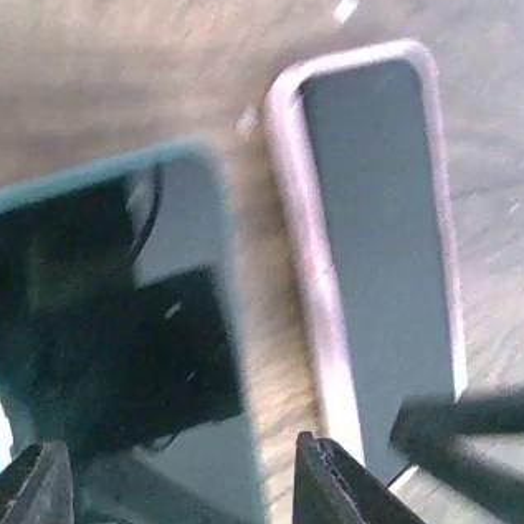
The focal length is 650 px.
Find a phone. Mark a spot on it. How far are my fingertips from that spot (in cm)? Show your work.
Where the fingertips would meet: pixel (182, 479), depth ≈ 9.5 cm
Phone: pixel (354, 114), depth ≈ 20.4 cm
Forward = object depth − fingertip depth = 20.4 − 9.5 = 10.9 cm
Right of the fingertips ≈ 5.5 cm
Down from the fingertips ≈ -7.5 cm
Straight-line distance = √(forward² + right² + down²) = √(10.9² + 5.5² + (-7.5)²) = 14.3 cm
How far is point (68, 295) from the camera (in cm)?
14.7
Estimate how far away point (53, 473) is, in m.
0.09
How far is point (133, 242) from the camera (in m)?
0.16
